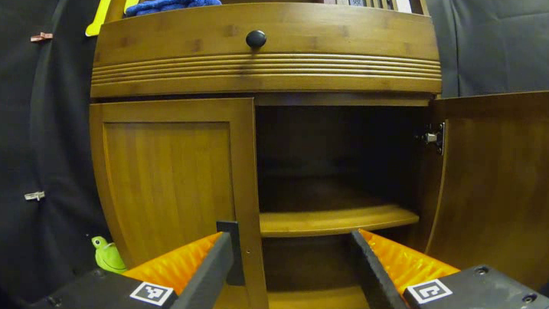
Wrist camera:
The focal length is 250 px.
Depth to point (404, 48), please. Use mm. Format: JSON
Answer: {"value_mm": 294}
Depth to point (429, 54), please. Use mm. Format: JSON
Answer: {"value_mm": 292}
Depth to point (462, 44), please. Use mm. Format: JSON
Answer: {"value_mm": 836}
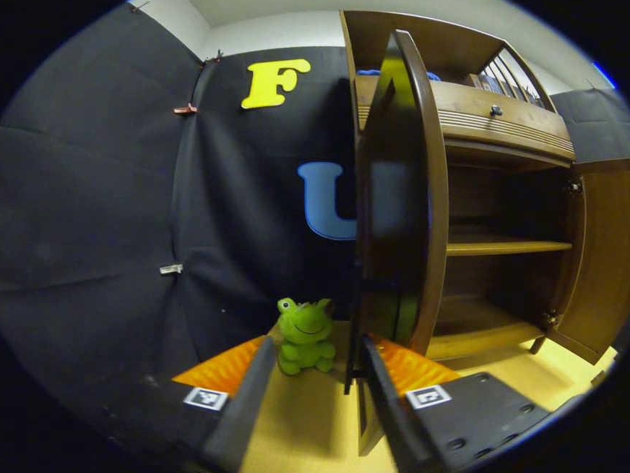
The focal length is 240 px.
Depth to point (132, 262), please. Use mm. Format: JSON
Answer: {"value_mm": 573}
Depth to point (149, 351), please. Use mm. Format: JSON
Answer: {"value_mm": 582}
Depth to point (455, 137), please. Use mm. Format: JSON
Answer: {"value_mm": 330}
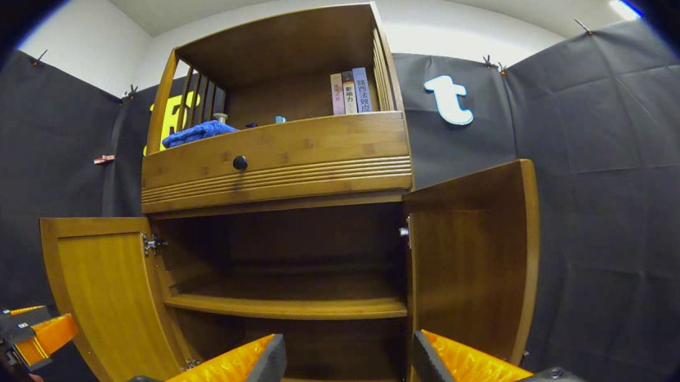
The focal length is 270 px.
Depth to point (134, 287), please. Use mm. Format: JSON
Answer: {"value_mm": 373}
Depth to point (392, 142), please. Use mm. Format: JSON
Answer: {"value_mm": 421}
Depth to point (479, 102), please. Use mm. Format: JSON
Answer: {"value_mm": 1011}
